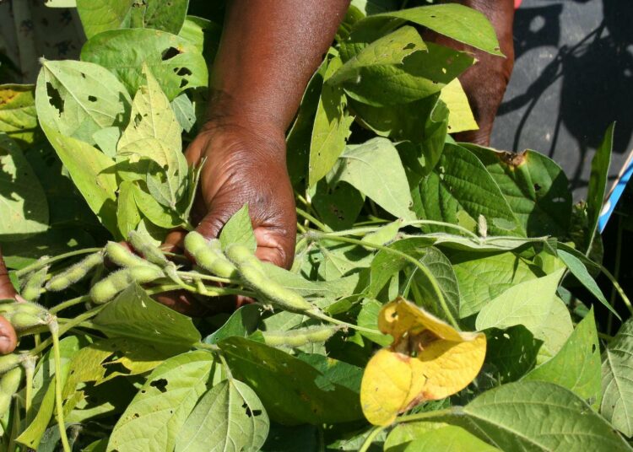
Of the leaf with holes near 152,54 and the fuzzy pod near 265,282, the one nearer the lens is the fuzzy pod.
A ruler laid along the fuzzy pod near 265,282 would read about 52 millimeters.
The estimated width of the fuzzy pod near 265,282 is 10 millimeters.
The longest side of the green leaf near 289,384 is approximately 83 millimeters.
The distance between the lens and the small green leaflet near 328,127 is 631 millimeters.
The vector from the leaf with holes near 152,54 to the green leaf near 289,384 has a length of 237 millimeters.
